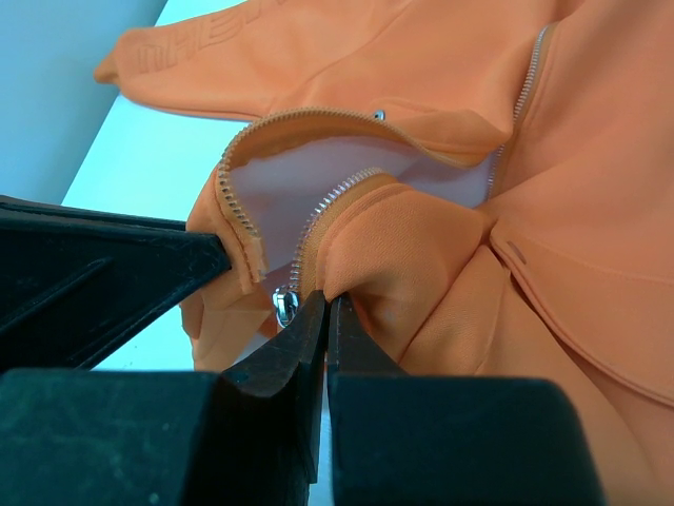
1. Does the silver zipper slider at (282, 306) sit beyond the 0.07 m mark from the camera? Return a boolean.
True
2. What's the depth of point (483, 422) in this frame? A rough figure will do.
0.03 m
3. Not the pixel distance, the real one: how far is the silver zipper slider at (282, 306) from point (184, 160)? A rough figure will do.
0.40 m
4. What's the distance between point (145, 151) and point (483, 422)? A rough figure will do.
0.60 m
5. From the camera's point of view, is point (601, 18) or point (383, 281) farther away?
Point (601, 18)
6. Figure out whether point (145, 151) or point (343, 355) is nearer the camera.
Point (343, 355)
